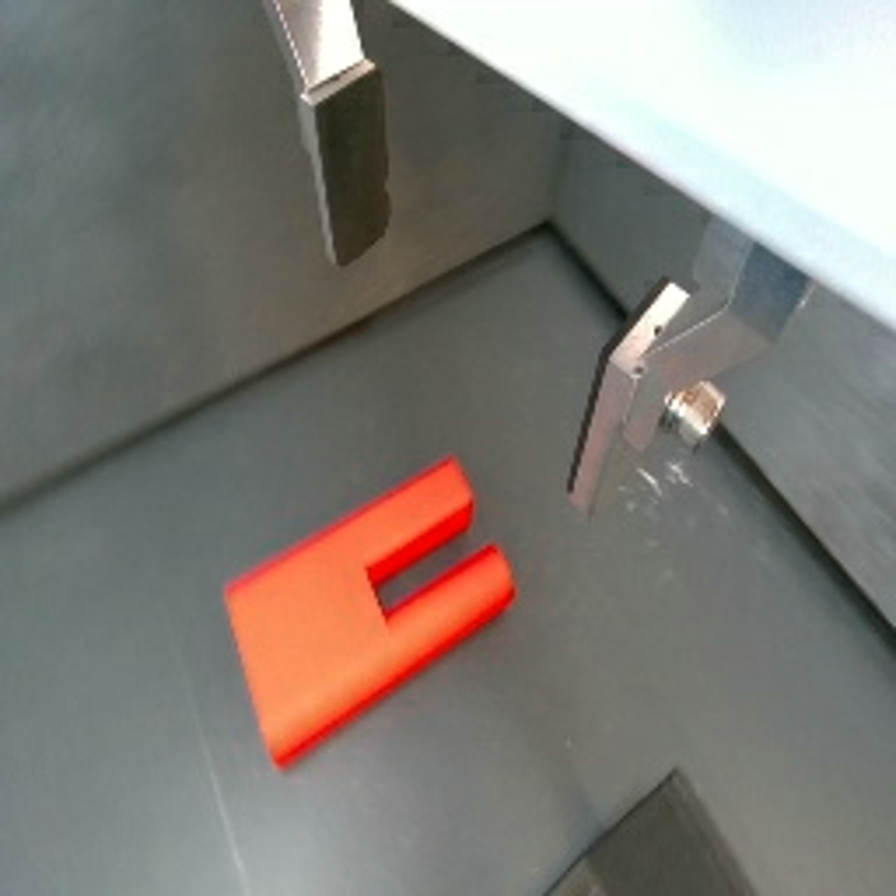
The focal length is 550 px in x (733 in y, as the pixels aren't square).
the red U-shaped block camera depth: 19.9cm
